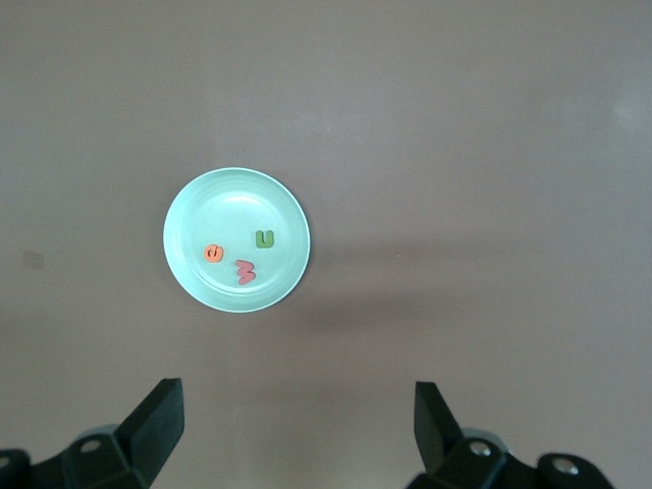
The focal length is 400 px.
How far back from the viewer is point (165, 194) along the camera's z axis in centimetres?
54.7

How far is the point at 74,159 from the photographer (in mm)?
542

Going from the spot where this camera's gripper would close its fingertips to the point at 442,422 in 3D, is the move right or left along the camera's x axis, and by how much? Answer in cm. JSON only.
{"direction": "right", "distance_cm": 4.5}

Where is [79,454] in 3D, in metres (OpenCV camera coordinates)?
(-0.065, 0.054, 0.101)

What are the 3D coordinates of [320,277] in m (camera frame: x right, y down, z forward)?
(-0.012, 0.045, 0.561)

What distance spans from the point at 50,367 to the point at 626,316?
2.800ft

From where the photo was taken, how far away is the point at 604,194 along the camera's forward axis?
534 millimetres

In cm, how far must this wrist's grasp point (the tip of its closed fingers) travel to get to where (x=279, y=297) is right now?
38.2

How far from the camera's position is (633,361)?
1.868 feet

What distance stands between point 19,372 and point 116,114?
1.370 ft

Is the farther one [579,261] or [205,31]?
[579,261]

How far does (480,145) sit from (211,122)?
364 mm

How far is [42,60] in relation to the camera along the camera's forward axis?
1.711 ft

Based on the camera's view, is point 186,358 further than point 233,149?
Yes

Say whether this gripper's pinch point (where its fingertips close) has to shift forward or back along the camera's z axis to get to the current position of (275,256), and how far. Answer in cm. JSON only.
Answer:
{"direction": "forward", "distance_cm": 39.0}

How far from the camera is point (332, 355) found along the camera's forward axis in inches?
22.74

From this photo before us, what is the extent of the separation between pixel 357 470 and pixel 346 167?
1.508ft

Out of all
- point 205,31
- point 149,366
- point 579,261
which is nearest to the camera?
point 205,31

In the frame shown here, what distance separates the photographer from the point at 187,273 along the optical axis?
0.549 metres

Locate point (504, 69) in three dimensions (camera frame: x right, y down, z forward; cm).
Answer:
(23.1, -23.1, 51.2)

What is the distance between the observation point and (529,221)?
1.779 feet

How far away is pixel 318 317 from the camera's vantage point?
57.0 cm

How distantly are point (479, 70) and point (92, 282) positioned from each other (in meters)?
0.614

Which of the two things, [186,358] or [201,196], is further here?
[186,358]

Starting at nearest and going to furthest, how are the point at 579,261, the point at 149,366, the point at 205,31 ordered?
the point at 205,31 < the point at 579,261 < the point at 149,366

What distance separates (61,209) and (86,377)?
0.255 m

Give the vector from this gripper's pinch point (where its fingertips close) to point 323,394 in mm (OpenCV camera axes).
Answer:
(3, 162, 424)
